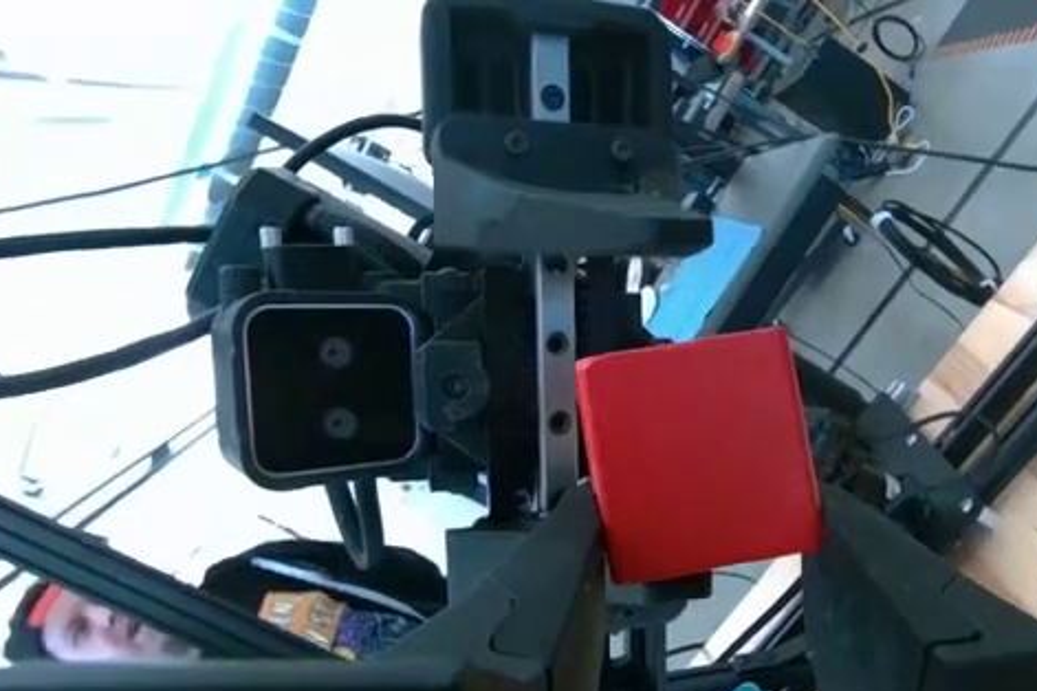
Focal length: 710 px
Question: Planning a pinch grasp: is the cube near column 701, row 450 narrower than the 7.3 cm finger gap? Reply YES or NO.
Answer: YES

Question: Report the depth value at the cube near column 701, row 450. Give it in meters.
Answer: 0.096 m

